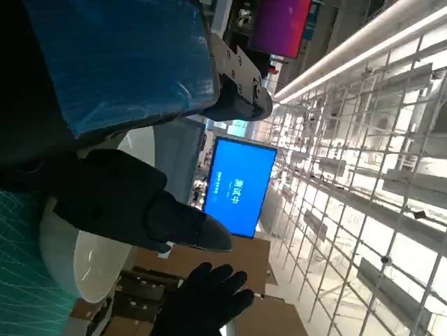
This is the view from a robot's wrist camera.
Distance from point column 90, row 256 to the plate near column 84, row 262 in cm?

about 1.4 centimetres

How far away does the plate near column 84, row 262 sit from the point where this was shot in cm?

about 35.9 centimetres

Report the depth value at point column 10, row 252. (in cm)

about 22.1 centimetres

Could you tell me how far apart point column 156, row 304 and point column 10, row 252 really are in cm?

about 304.5 centimetres

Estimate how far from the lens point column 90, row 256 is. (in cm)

about 37.2 centimetres

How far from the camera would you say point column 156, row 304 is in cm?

about 289.0 centimetres

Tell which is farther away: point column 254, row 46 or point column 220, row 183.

point column 254, row 46

